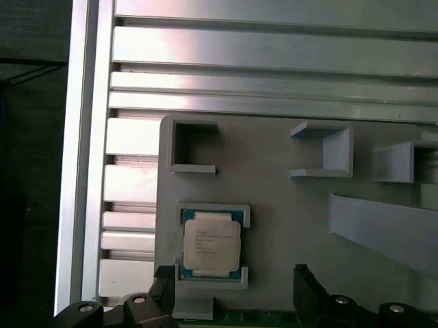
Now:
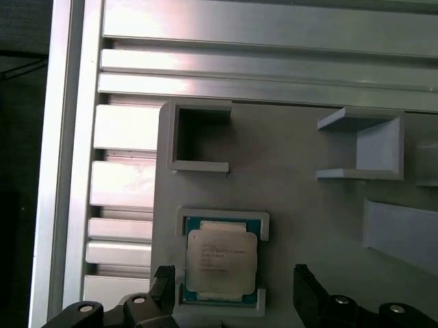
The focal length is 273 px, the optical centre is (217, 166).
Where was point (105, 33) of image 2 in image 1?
[114, 58]
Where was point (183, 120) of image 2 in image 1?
[179, 132]
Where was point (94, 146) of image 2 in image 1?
[106, 152]
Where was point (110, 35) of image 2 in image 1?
[119, 60]
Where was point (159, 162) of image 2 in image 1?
[160, 166]
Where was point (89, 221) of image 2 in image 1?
[104, 214]
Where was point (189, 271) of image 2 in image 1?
[185, 253]
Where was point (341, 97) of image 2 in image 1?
[311, 109]
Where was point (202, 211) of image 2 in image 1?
[196, 204]
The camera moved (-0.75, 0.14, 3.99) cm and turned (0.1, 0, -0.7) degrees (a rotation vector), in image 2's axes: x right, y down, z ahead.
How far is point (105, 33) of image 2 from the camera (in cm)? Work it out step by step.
In image 1: (114, 58)
Lens distortion: small
Corrected for the turn = (114, 58) rotated by (-0.1, 0, 0.7) degrees = (115, 57)
Disparity in y = 57 − 33 = 24 px
Pixels from centre = 57 − 166 = -109 px
Depth = (focal length × move down − pixels from centre × move ahead) / disparity = (273 × 0.14 − (-109) × 3.99) / 24 = (38.22 − (-434.91)) / 24 = 473.13 / 24 = 19.7 cm
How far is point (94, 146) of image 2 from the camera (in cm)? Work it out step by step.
In image 1: (106, 152)
Lens distortion: small
Corrected for the turn = (106, 152) rotated by (-0.1, 0, 0.7) degrees = (106, 151)
Disparity in x = 106 − 94 = 12 px
Pixels from centre = 106 − 217 = -111 px
Depth = (focal length × move right − pixels from centre × move ahead) / disparity = (273 × (-0.75) − (-111) × 3.99) / 12 = (-204.75 − (-442.89)) / 12 = 238.14 / 12 = 19.8 cm
